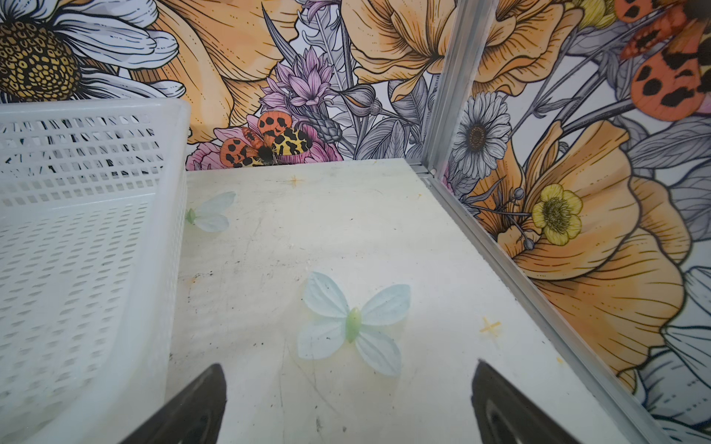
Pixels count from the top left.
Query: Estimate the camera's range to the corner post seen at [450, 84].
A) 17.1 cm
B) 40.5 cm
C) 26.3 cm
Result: B
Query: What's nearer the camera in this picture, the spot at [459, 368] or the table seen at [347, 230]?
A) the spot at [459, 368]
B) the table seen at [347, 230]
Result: A
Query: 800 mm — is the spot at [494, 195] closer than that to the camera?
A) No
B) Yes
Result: B
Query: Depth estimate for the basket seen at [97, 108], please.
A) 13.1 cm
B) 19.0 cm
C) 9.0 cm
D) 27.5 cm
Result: D
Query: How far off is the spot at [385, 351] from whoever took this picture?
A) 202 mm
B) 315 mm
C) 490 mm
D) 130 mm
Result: A
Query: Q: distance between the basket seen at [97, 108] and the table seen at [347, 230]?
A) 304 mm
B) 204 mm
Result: A
